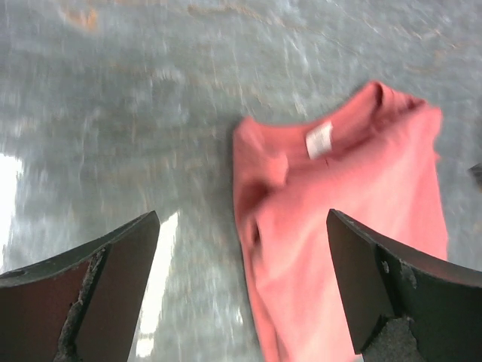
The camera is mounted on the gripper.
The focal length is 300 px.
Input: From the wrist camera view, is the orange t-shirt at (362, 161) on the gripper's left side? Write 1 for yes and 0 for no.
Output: 0
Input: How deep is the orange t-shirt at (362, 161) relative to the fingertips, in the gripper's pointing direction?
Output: 0.084 m
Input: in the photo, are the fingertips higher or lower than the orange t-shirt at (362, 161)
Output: lower
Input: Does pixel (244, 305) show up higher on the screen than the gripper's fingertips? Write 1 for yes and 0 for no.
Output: 0
